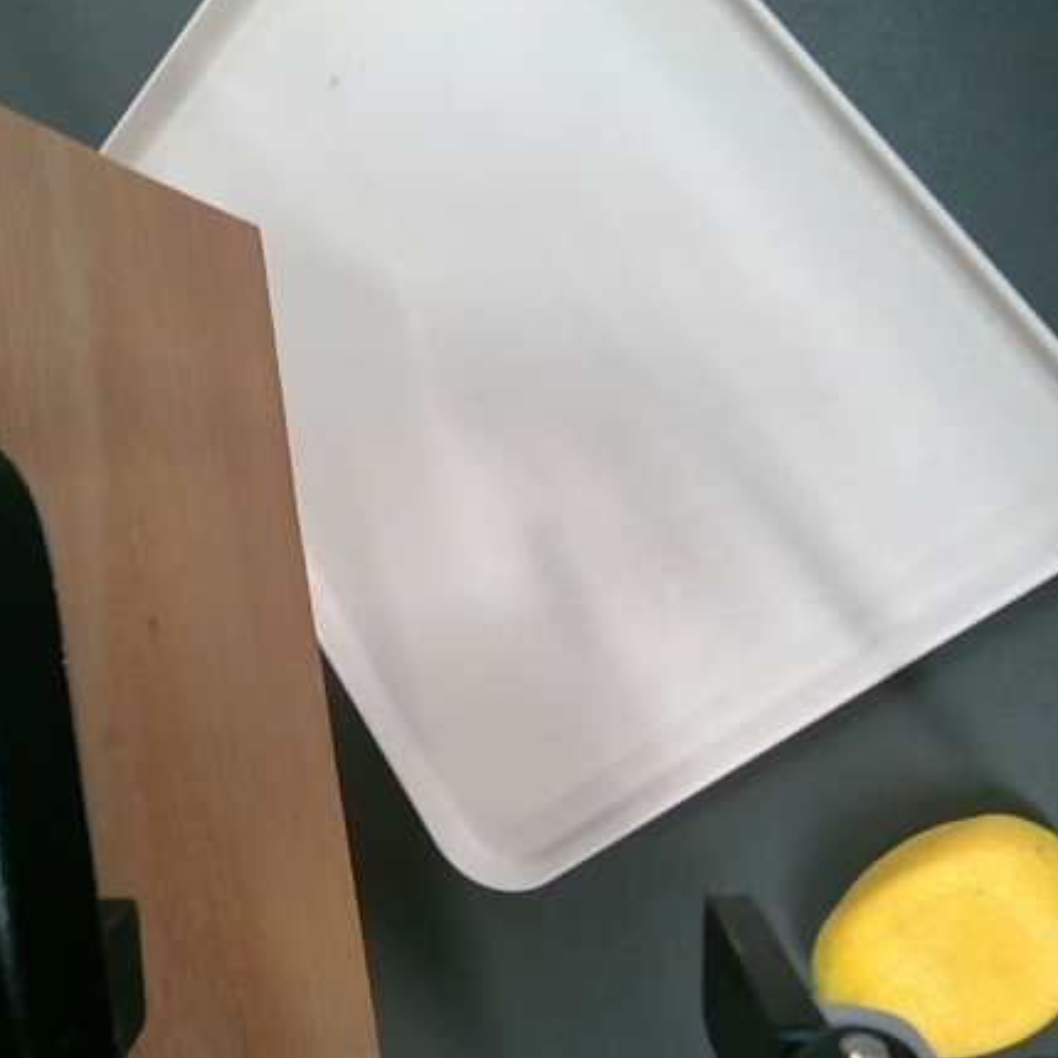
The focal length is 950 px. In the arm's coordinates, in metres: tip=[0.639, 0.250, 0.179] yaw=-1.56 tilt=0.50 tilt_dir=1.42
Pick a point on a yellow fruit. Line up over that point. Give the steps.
Yellow fruit: at (970, 930)
Where the gripper would land: (717, 710)
Offset right in the image ≈ 0.078 m
Offset up in the image ≈ -0.050 m
Image right, in the arm's axes = (cos(yaw), sin(yaw)) = (cos(-1.56), sin(-1.56)) = (0.011, -1.000)
Image up, in the arm's axes = (-sin(yaw), cos(yaw)) = (1.000, 0.011)
Move = offset right · image right + offset up · image up = 0.078 · (0.011, -1.000) + (-0.050) · (1.000, 0.011) = (-0.049, -0.079) m
Goal = tip + move = (0.639, 0.250) + (-0.049, -0.079) = (0.590, 0.171) m
Distance to move = √((-0.049)² + (-0.079)²) = 0.093 m
Lined up already (within 0.02 m)? 0.093 ≥ 0.02, so no
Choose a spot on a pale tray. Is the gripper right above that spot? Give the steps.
Pale tray: at (679, 425)
Where the gripper would land: (717, 710)
Offset right in the image ≈ -0.013 m
Offset up in the image ≈ 0.098 m
Image right, in the arm's axes = (cos(yaw), sin(yaw)) = (cos(-1.56), sin(-1.56)) = (0.011, -1.000)
Image up, in the arm's axes = (-sin(yaw), cos(yaw)) = (1.000, 0.011)
Move = offset right · image right + offset up · image up = -0.013 · (0.011, -1.000) + 0.098 · (1.000, 0.011) = (0.098, 0.014) m
Goal = tip + move = (0.639, 0.250) + (0.098, 0.014) = (0.737, 0.264) m
Distance to move = √(0.098² + 0.014²) = 0.099 m
Lined up (within 0.02 m)? 0.099 ≥ 0.02, so no
